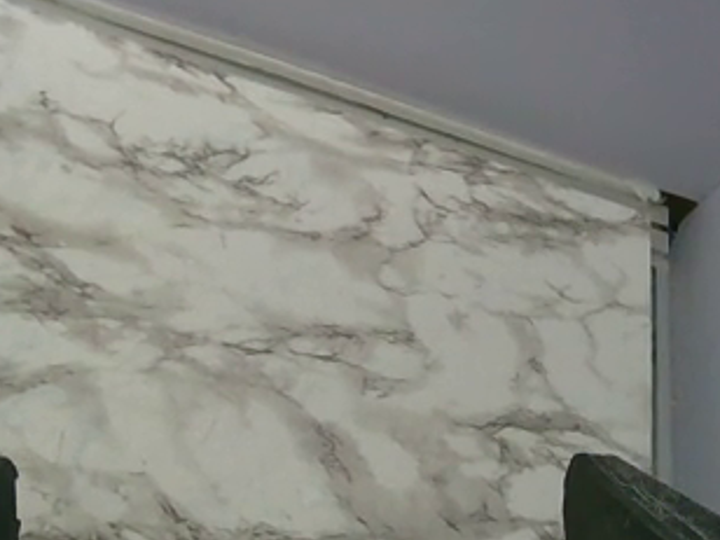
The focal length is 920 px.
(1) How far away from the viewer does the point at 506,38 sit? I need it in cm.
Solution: 69.5cm.
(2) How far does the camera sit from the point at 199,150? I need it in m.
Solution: 0.649m.
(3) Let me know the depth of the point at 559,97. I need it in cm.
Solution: 72.1cm.
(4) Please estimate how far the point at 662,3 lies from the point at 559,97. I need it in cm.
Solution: 10.0cm.
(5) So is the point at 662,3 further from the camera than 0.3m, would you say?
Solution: Yes.
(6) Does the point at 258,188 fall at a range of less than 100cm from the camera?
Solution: Yes.
